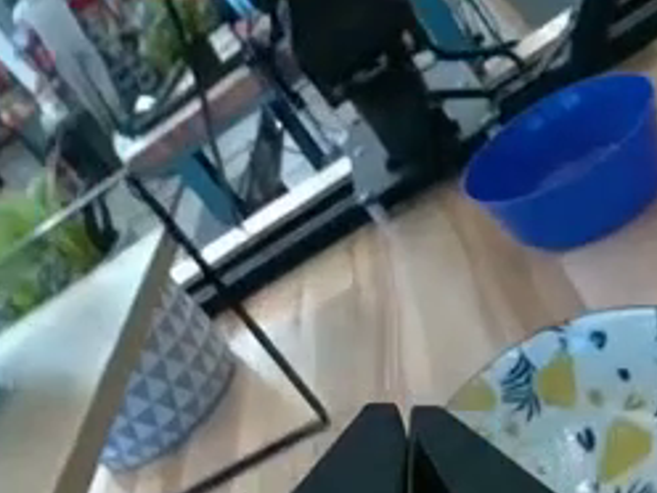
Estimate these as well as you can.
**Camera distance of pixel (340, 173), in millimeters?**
The camera is 754mm from pixel (340, 173).

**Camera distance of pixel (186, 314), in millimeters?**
The camera is 598mm from pixel (186, 314).

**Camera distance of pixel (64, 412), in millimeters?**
The camera is 308mm from pixel (64, 412).

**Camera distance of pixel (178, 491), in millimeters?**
The camera is 521mm from pixel (178, 491).

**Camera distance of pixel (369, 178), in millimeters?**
The camera is 687mm from pixel (369, 178).

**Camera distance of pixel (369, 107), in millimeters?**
The camera is 663mm from pixel (369, 107).

